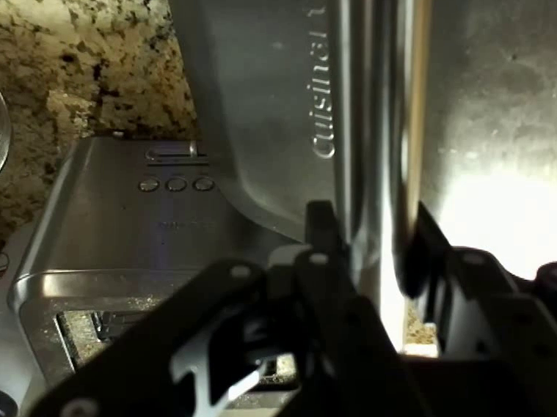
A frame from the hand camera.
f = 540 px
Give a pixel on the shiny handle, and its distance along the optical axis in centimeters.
<377, 75>, 11.9 centimeters
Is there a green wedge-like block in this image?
nope
